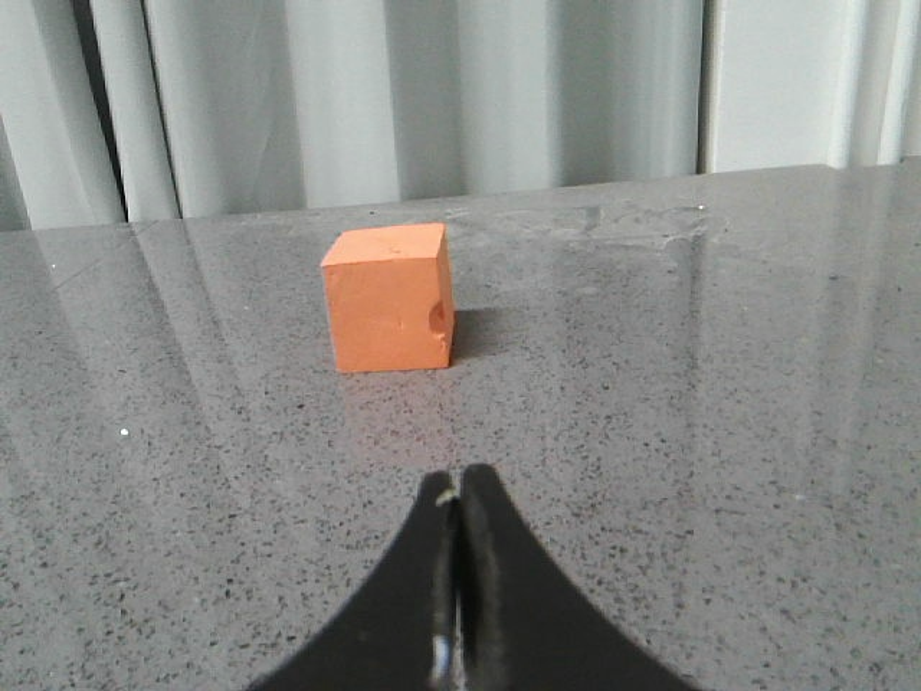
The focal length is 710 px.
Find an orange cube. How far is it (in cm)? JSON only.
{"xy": [384, 274], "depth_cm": 35.3}
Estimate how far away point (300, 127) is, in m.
0.709
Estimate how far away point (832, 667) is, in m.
0.190
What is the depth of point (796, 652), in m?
0.196
